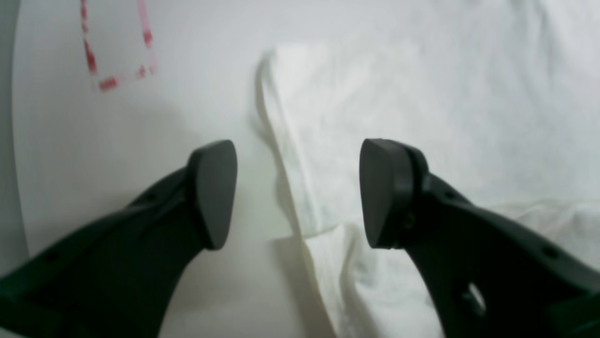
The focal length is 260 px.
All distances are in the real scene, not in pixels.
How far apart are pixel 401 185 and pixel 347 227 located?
136 millimetres

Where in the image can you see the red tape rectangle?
(117, 46)

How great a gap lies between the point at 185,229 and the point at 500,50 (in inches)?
9.78

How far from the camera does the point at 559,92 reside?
0.19 metres

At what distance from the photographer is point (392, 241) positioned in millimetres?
88

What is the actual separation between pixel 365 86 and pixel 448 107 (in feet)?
0.22

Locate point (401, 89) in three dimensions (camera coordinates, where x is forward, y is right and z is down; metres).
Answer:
(0.209, 0.079, -0.068)

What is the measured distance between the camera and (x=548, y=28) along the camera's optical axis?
0.19 meters

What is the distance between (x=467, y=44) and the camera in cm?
20.0

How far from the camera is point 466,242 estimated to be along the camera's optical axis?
0.07m

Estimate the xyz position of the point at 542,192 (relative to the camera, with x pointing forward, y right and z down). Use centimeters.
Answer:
(18.9, 17.9, 1.5)

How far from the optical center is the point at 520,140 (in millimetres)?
194

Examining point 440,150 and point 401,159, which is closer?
point 401,159

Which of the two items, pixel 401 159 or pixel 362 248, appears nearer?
pixel 401 159

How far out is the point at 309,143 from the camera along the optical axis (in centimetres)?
21.4

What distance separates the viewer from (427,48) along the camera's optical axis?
0.21 metres

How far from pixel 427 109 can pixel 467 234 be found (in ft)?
0.54
